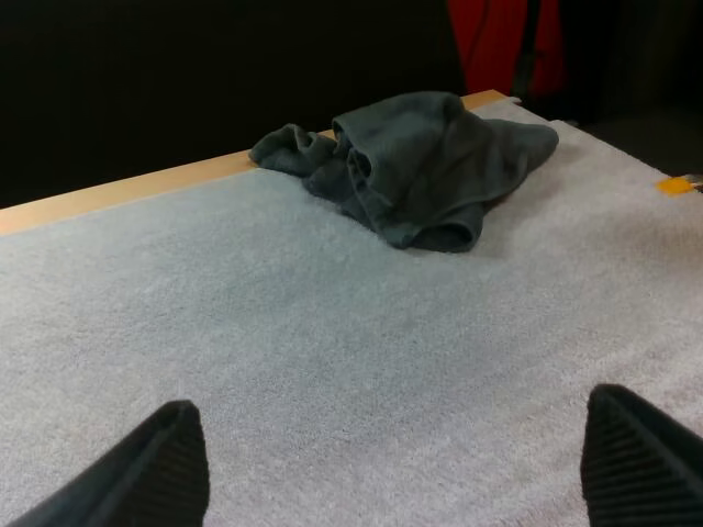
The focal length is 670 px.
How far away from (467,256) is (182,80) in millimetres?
414

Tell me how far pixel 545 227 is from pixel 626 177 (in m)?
0.161

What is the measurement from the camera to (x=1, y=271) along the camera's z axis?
0.630 meters

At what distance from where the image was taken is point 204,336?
1.833 feet

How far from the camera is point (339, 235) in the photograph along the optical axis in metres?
0.680

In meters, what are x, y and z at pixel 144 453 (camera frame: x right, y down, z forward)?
(-0.027, 0.022, 0.083)

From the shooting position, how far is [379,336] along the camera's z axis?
558 mm

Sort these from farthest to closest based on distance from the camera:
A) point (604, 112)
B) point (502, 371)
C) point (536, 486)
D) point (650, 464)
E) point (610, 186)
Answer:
1. point (604, 112)
2. point (610, 186)
3. point (502, 371)
4. point (536, 486)
5. point (650, 464)

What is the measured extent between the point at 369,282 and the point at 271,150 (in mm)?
255

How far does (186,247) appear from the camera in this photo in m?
0.664

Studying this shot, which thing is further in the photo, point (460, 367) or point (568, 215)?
point (568, 215)

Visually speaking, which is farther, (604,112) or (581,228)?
(604,112)

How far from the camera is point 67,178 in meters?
0.810

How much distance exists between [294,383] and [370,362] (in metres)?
0.062

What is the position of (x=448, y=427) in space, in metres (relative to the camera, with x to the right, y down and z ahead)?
(0.059, 0.109, 0.480)

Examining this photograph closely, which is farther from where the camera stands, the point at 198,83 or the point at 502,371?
the point at 198,83

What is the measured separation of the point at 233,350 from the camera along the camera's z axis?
0.545m

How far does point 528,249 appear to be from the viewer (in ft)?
2.167

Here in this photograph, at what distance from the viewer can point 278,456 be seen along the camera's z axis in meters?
0.460

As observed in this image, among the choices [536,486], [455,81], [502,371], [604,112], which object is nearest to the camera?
[536,486]

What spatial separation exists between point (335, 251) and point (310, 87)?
1.068 ft

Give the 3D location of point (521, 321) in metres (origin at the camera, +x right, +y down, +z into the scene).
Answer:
(0.133, 0.040, 0.574)

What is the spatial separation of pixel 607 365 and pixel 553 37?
2.699ft
